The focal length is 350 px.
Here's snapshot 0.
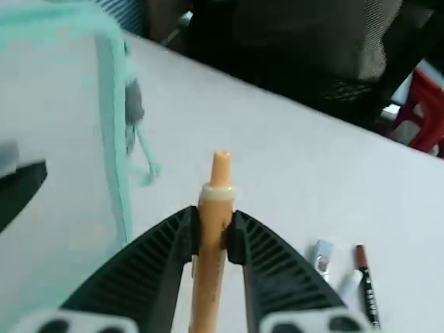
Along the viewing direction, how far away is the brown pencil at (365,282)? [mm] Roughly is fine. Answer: about 350 millimetres
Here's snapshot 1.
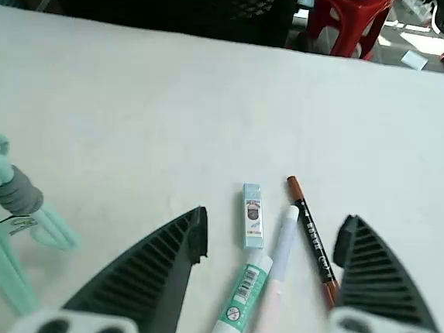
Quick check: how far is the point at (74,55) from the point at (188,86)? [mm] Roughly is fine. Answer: about 135 millimetres
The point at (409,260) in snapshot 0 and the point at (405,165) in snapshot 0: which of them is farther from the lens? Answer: the point at (405,165) in snapshot 0
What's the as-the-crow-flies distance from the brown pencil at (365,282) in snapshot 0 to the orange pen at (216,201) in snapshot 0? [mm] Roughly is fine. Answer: about 281 millimetres
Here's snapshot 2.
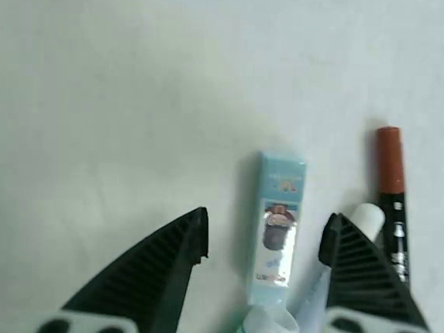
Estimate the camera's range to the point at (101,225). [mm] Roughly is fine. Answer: about 160 millimetres
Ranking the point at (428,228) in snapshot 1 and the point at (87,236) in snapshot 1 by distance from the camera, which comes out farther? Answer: the point at (428,228) in snapshot 1
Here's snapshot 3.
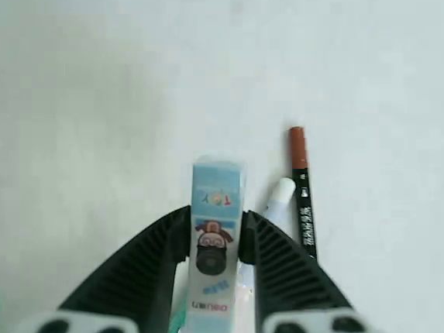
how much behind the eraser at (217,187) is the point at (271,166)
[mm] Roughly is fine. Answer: about 89 millimetres
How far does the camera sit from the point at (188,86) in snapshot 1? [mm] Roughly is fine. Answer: about 404 millimetres
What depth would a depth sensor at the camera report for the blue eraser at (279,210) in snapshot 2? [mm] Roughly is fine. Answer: about 154 millimetres
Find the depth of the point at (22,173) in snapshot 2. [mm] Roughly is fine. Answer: about 156 millimetres
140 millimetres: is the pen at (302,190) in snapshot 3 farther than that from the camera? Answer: yes
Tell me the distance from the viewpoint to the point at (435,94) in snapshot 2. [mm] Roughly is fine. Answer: about 153 millimetres
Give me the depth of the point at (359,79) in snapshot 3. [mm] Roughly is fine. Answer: about 213 millimetres
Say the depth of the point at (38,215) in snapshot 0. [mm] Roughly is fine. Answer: about 345 millimetres
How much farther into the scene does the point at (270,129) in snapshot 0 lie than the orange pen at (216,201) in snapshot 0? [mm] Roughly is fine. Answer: about 334 millimetres
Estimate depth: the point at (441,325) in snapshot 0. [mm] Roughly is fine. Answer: about 340 millimetres
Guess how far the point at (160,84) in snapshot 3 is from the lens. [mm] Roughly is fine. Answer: about 206 millimetres
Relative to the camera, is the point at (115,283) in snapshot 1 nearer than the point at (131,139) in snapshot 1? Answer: yes
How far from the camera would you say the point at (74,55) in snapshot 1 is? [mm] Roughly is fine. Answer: about 402 millimetres
